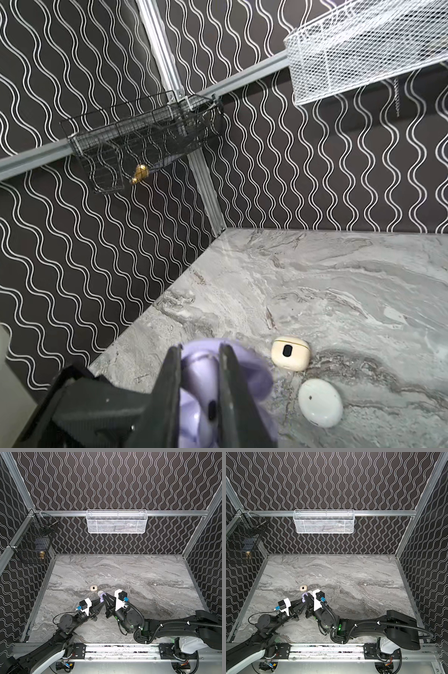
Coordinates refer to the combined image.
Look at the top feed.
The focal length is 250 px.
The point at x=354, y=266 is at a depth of 20.6 in.
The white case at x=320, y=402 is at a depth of 12.4 in.
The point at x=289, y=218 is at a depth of 29.6 in.
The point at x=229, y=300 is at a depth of 21.4 in.
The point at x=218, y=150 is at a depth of 30.9 in.
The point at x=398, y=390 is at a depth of 12.8 in.
